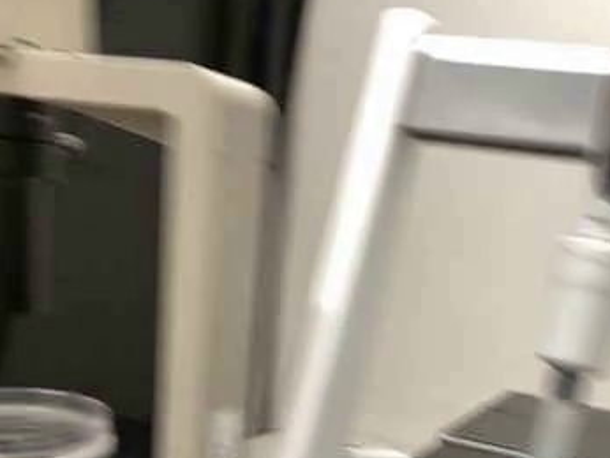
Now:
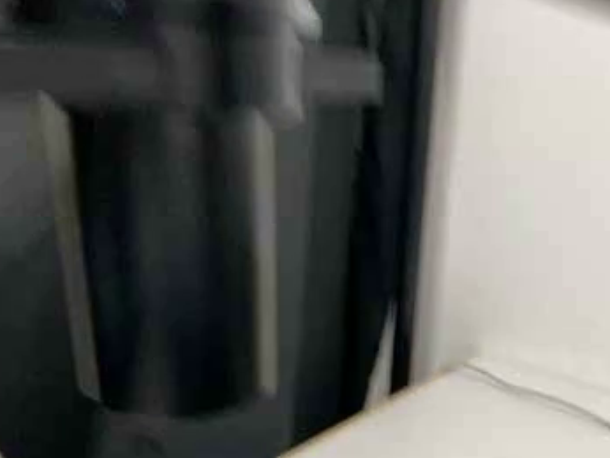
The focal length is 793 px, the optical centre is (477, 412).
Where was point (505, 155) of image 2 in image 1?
[325, 256]
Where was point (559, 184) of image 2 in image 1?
hidden
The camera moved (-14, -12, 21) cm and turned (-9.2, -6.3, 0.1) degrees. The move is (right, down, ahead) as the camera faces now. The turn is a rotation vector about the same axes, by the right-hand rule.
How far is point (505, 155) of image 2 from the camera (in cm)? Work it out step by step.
Match in image 1: (325, 256)
Lens distortion: small
Without the rotation = (325, 256) rotated by (9.2, 6.3, -0.1) degrees = (409, 122)
Disparity in x = 409 - 505 = -96 px
Pixels from centre = 409 - 477 = -68 px
Depth = (focal length * move right - pixels from centre * move ahead) / disparity = (793 * (-14) - (-68) * 21) / (-96) = (-11102 - (-1428)) / (-96) = -9674 / (-96) = 100.8 cm
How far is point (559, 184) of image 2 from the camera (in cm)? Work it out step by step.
Match in image 1: hidden, so can't triangulate
Depth: about 100.1 cm
